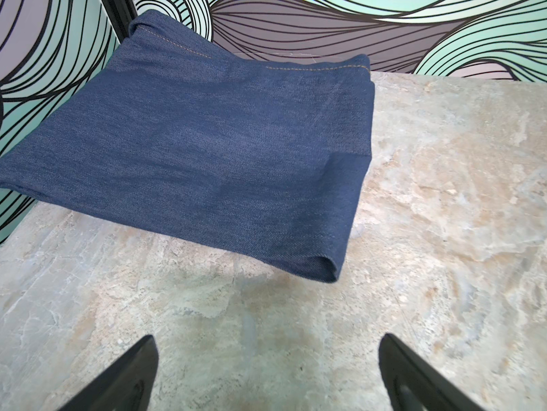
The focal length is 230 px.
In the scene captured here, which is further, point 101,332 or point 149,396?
point 101,332

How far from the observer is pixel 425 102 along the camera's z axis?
0.299m

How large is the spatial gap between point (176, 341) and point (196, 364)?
0.019m

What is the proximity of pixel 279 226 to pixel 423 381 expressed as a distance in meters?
0.106

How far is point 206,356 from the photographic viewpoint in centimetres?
14.3

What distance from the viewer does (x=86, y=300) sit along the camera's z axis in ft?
0.525

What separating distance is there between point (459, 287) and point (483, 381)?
0.053m

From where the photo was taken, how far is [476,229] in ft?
0.642

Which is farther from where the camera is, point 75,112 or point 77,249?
point 75,112

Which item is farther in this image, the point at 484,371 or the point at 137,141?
the point at 137,141

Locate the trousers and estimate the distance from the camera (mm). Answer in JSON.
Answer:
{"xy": [200, 149], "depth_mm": 223}

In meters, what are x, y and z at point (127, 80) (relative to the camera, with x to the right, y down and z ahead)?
(-0.173, -0.137, 0.269)

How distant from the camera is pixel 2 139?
0.727 ft

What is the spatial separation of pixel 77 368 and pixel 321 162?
0.220 metres

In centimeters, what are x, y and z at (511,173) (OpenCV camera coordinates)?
(23.4, -3.0, 23.2)

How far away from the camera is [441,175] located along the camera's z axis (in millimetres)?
229

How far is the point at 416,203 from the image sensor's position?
0.690ft

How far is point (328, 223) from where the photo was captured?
0.479 feet
